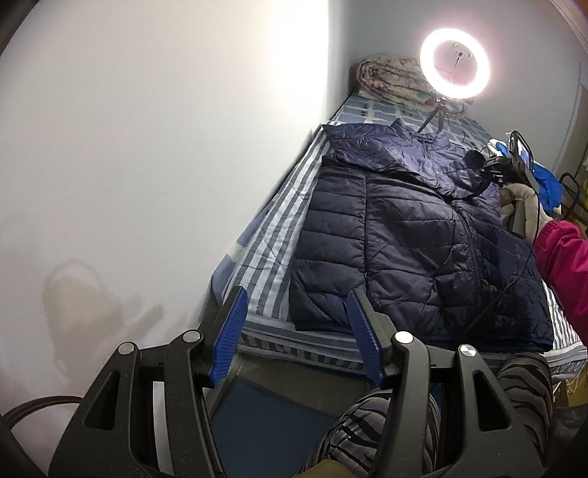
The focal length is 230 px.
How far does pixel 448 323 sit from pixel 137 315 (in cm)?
39.7

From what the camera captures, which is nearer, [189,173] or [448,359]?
[448,359]

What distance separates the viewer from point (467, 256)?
0.964 feet

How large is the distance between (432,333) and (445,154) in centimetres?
61.4

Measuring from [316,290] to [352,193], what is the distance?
0.737 feet

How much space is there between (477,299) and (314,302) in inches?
9.73

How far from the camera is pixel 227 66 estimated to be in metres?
0.224

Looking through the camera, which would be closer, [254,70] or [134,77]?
[134,77]

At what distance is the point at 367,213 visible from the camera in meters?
0.404

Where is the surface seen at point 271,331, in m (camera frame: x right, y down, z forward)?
(-0.032, 0.128, 0.296)

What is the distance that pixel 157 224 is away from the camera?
0.213 m

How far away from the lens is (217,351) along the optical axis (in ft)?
0.242

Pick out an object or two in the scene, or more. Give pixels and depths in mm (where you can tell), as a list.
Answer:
- rolled floral quilt [392,80]: 960 mm
- navy quilted puffer jacket [418,237]: 351 mm
- cable [504,289]
- white wall [145,147]: 168 mm
- lit ring light [454,64]
- striped bed [265,256]: 347 mm

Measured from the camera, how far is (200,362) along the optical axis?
0.068 meters

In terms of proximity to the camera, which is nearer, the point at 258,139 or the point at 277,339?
the point at 277,339

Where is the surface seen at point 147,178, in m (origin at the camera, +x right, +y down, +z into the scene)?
(-0.143, -0.058, 0.183)

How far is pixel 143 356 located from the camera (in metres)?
0.066

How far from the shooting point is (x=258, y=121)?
35.0 cm
